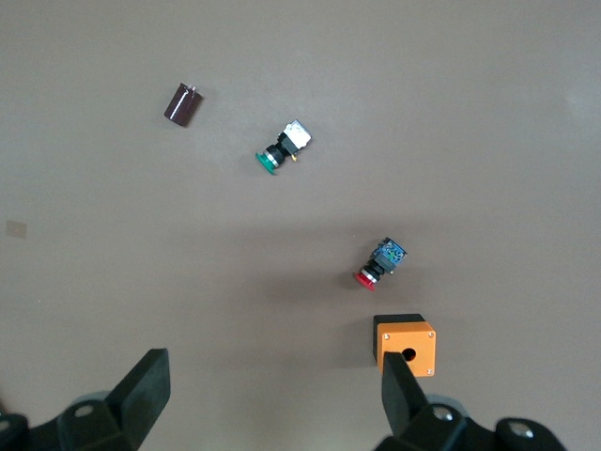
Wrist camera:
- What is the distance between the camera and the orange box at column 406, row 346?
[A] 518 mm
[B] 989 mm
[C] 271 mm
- A
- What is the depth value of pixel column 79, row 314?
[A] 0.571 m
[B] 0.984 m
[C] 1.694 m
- A
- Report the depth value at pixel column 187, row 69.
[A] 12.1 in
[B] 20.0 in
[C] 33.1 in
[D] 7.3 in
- B
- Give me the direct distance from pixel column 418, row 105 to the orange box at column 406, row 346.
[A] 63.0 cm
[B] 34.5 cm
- B
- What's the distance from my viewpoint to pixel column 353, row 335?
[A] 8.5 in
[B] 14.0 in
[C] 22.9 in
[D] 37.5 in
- C
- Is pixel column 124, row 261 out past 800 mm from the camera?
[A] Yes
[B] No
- B
